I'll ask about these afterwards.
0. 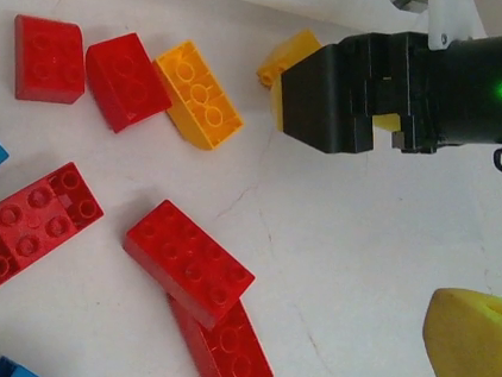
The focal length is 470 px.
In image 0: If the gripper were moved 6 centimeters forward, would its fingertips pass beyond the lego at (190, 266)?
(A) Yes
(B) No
(B) No
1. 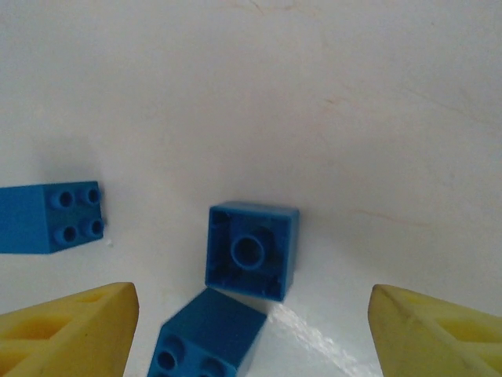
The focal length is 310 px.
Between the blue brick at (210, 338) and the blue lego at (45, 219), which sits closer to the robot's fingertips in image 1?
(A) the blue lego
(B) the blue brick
(B) the blue brick
